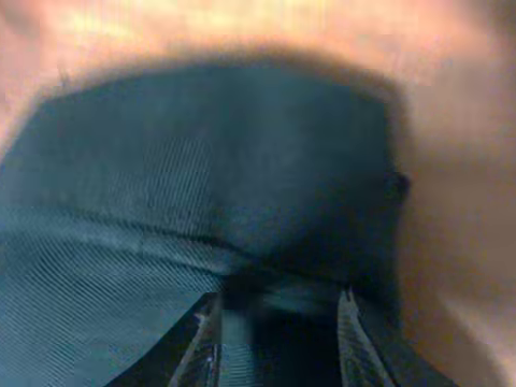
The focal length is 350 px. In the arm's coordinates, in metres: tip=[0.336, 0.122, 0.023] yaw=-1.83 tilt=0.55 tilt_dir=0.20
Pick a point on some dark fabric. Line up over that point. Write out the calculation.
Dark fabric: pixel (196, 181)
Going straight down, the gripper lands at: (297, 298)
Error right in the image ~ -0.038 m
Error up in the image ~ 0.042 m
Image right, in the arm's axes = (cos(yaw), sin(yaw)) = (cos(-1.83), sin(-1.83)) = (-0.256, -0.967)
Image up, in the arm's axes = (-sin(yaw), cos(yaw)) = (0.967, -0.256)
Move = error right * image right + error up * image up = -0.038 * (-0.256, -0.967) + 0.042 * (0.967, -0.256) = (0.050, 0.026) m
Goal = tip + move = (0.336, 0.122) + (0.050, 0.026) = (0.386, 0.148) m
Distance to move = sqrt(0.050**2 + 0.026**2) = 0.056 m
Already lined up (within 0.02 m)? 0.056 >= 0.02, so no
